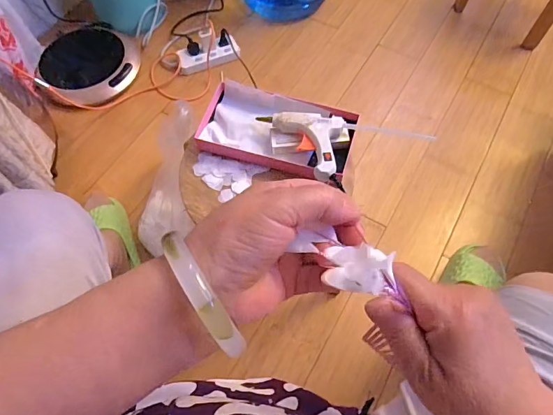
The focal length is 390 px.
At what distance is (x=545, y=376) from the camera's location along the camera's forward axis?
0.304m

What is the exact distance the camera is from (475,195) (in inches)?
35.02

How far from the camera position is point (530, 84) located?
101.5 centimetres

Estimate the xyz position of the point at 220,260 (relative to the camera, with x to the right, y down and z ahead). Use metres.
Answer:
(-0.029, 0.028, 0.202)

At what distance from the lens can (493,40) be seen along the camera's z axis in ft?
3.551

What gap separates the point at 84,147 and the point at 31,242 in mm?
656

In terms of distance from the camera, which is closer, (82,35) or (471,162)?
(471,162)

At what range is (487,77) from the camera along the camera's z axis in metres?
1.028

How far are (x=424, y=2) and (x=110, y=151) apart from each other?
984 mm

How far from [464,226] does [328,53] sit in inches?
22.12

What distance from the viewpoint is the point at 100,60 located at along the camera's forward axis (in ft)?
3.740

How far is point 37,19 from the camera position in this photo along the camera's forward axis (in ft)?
3.299

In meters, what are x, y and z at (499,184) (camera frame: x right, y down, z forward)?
(0.511, -0.054, 0.897)

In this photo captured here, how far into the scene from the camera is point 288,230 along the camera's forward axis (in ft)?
0.691

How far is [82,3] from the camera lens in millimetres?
1054

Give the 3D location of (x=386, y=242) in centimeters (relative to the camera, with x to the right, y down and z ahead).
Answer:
(23.6, 7.4, 84.0)

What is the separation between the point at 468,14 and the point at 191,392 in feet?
4.087

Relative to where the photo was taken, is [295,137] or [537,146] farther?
[537,146]

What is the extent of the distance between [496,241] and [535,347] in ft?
1.908

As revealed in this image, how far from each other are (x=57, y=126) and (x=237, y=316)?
925 mm

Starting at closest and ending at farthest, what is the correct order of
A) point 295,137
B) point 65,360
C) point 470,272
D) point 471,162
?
point 65,360
point 295,137
point 470,272
point 471,162

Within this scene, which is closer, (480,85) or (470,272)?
(470,272)

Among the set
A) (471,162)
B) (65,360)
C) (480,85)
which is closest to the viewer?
(65,360)
